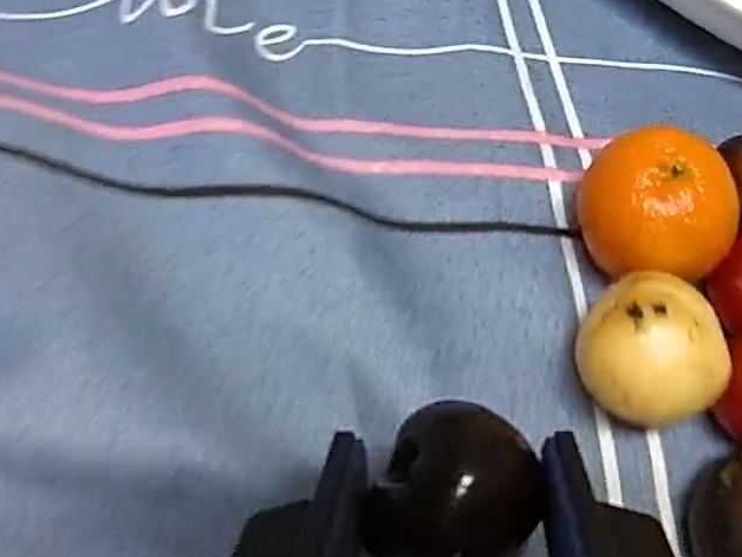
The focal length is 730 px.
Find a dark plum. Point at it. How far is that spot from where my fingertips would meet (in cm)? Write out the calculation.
Where the fingertips would meet: at (447, 454), depth ≈ 13.1 cm
Dark plum: at (450, 512), depth ≈ 10.3 cm
Ahead = object depth − fingertip depth = 10.3 − 13.1 = -2.8 cm
Right of the fingertips ≈ 0.0 cm
Down from the fingertips ≈ 0.2 cm
Total distance = √(ahead² + right² + down²) = √((-2.8)² + 0.0² + 0.2²) = 2.8 cm
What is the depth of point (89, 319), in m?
0.157
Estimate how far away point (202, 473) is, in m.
0.144
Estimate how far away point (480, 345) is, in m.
0.186
